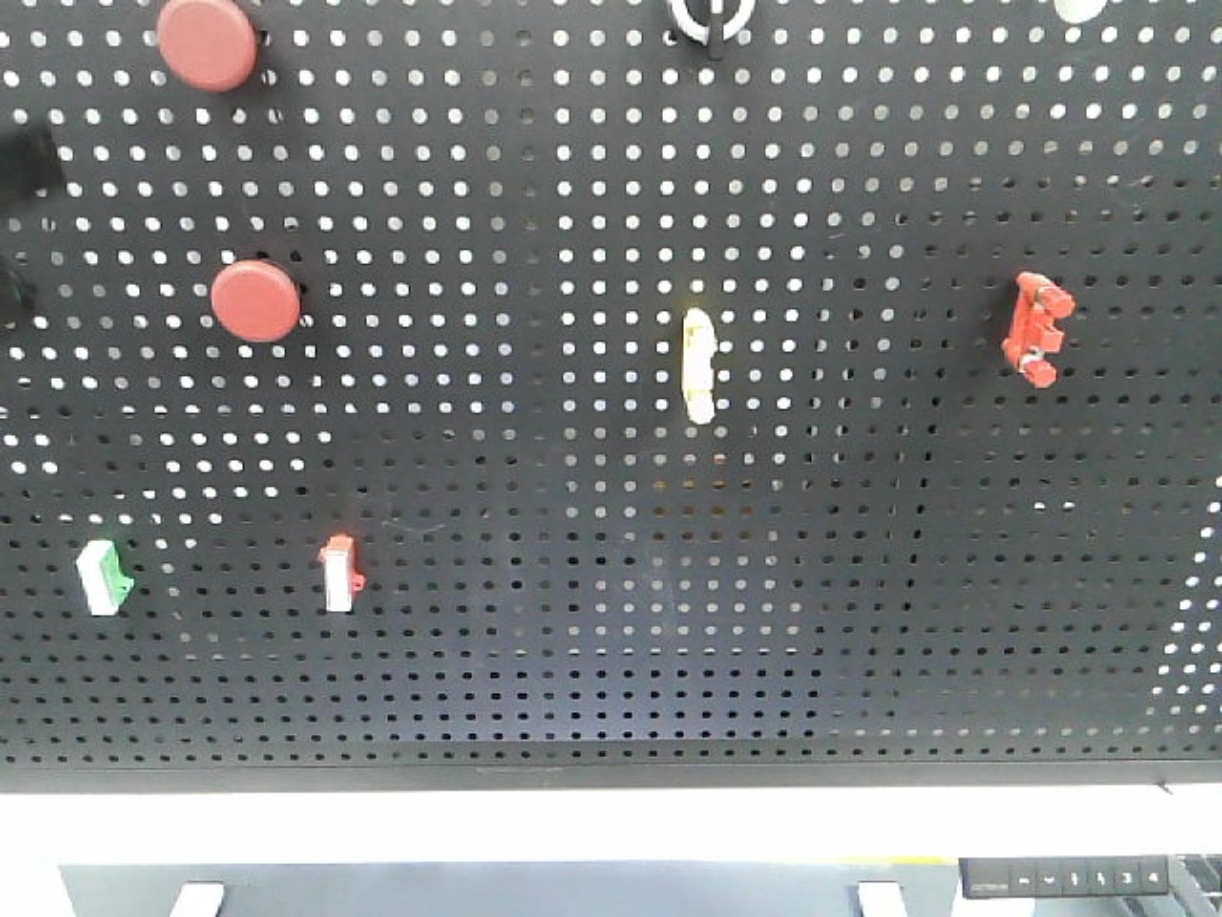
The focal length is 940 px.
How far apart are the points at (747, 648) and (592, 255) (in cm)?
24.7
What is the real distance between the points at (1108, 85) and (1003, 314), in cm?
10.8
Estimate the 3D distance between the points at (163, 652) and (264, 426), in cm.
16.6
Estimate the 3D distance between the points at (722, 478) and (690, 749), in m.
0.190
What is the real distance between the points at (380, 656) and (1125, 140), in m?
0.467
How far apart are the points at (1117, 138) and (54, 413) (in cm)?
52.9
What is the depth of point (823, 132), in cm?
42.5
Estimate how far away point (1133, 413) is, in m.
0.486
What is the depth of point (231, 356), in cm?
46.6
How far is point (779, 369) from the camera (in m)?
0.473
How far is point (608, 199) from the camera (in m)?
0.436
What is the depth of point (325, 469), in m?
0.492
